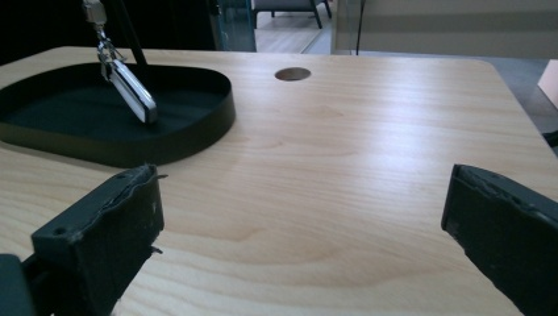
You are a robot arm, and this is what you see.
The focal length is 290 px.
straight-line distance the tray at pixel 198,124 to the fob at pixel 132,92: 9.3 centimetres
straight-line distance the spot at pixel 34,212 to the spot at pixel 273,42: 279.4 centimetres
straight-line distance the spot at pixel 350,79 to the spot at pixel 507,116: 16.5 centimetres
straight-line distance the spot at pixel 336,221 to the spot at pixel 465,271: 7.3 centimetres
